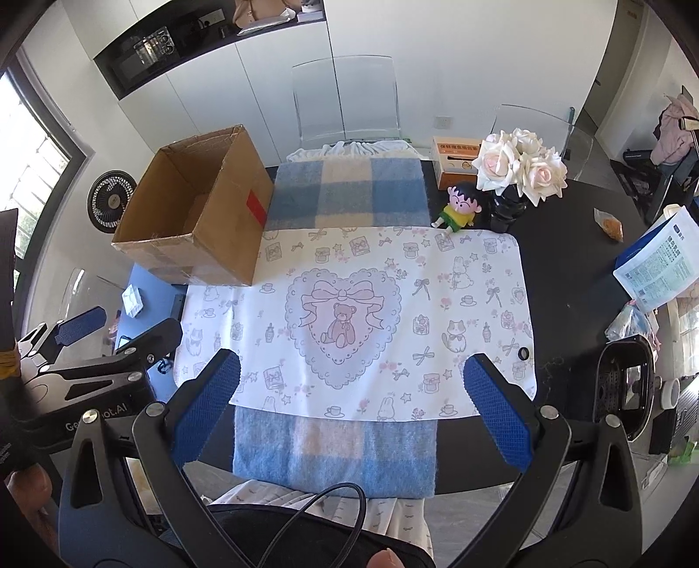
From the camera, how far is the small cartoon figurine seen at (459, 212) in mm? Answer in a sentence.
From the viewpoint of this photo, the small cartoon figurine seen at (459, 212) is 530 mm away.
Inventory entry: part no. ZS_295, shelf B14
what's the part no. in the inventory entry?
ZS_295
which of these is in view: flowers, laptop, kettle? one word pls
flowers
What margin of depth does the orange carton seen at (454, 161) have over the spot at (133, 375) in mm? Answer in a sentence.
Depth-wise, the orange carton seen at (454, 161) exceeds the spot at (133, 375) by 490 mm.
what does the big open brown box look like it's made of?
cardboard
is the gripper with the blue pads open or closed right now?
open
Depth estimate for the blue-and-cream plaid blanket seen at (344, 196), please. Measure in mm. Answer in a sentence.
The blue-and-cream plaid blanket seen at (344, 196) is at a depth of 633 mm.
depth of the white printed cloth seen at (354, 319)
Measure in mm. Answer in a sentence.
In camera coordinates, the white printed cloth seen at (354, 319) has a depth of 515 mm.
